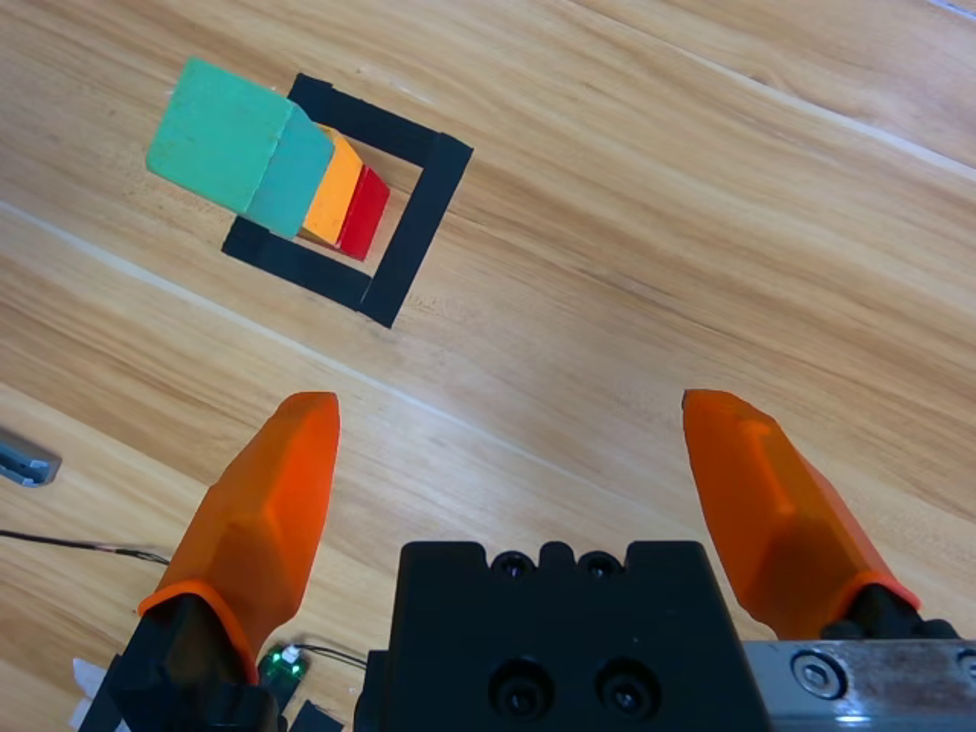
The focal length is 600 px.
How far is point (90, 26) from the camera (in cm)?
32.2
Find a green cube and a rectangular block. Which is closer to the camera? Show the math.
Green cube: at (235, 144), depth ≈ 19.3 cm
Rectangular block: at (371, 197), depth ≈ 28.5 cm
Depths: 19.3 < 28.5
Closer: green cube
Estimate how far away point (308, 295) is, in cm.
31.6
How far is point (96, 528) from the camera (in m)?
0.328
